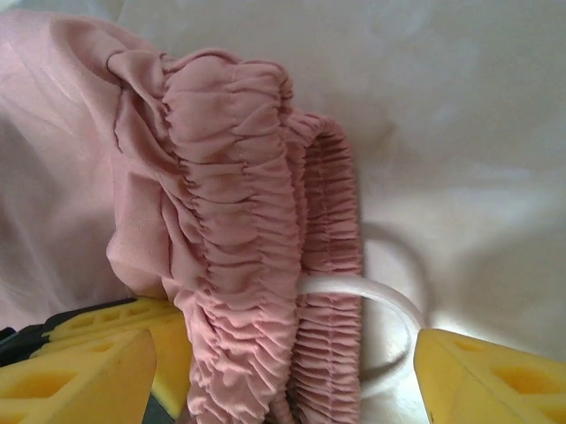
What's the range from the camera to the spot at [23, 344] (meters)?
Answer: 0.130 meters or so.
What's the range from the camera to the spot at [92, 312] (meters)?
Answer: 0.151 meters or so.
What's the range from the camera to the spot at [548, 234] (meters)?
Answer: 0.086 meters or so.
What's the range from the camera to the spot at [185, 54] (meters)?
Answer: 0.143 meters or so.
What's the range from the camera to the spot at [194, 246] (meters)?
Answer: 0.094 meters or so.
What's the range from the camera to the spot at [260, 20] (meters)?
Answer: 0.120 meters or so.
